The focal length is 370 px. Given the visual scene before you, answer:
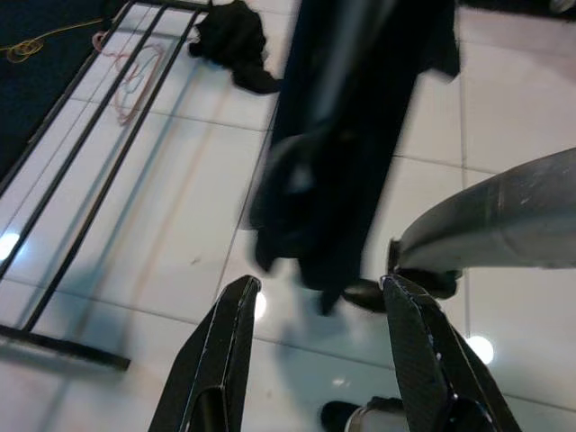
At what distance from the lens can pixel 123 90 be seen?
109.8 centimetres

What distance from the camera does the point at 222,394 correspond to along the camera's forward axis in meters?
0.070

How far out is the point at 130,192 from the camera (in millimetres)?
945

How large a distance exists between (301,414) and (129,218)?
0.606m

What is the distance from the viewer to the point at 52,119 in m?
1.030

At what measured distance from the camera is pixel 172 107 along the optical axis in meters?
1.086

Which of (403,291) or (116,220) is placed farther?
(116,220)

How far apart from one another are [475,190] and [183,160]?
0.801m

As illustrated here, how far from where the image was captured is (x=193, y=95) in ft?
3.647

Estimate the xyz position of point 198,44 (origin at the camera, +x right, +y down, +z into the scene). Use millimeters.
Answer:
(-292, -537, 1137)

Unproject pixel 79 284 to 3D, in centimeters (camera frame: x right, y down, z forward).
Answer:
(-48.8, 15.9, 83.5)

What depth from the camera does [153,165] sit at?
0.986 metres

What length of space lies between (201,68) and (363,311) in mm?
896

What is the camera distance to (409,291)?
0.328 ft

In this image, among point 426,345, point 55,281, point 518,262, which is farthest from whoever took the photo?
point 55,281

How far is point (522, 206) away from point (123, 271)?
811 mm

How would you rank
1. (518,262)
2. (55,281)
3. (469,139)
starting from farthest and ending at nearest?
(469,139)
(55,281)
(518,262)

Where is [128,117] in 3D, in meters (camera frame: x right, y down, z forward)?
(-0.474, -0.286, 1.054)

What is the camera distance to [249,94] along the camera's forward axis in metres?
1.121

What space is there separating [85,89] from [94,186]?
0.350 meters

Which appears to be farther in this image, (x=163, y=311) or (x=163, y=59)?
(x=163, y=59)

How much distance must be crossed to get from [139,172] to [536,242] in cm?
91.9

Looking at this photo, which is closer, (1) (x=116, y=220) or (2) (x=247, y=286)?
(2) (x=247, y=286)
